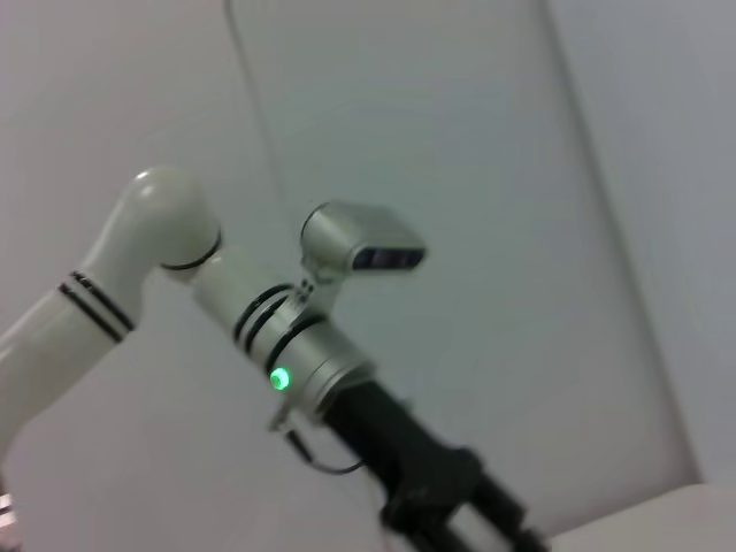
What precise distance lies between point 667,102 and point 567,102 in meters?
0.174

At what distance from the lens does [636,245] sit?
0.860m

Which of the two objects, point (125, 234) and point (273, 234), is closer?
point (125, 234)

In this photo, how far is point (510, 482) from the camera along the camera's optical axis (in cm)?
86.5

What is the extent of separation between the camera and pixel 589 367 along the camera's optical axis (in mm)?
889

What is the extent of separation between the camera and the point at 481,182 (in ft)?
2.922

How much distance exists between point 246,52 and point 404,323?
0.389 m

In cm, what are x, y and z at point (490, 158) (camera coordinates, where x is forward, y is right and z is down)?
(89.4, 14.7, -15.4)

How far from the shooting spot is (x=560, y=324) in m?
0.888

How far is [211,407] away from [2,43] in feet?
1.641

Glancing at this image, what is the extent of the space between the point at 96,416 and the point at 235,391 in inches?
6.25

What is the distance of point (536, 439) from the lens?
0.873 m

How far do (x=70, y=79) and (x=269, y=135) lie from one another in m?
0.242

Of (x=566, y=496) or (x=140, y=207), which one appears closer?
(x=140, y=207)

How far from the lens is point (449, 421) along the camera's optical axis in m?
0.862

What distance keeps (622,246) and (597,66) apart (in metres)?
0.225

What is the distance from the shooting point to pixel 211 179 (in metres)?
0.850

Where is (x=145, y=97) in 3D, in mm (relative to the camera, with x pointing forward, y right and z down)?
(850, -279, -219)

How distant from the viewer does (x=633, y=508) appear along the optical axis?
839 millimetres

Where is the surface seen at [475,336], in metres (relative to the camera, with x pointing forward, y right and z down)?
(0.875, 0.125, 0.074)
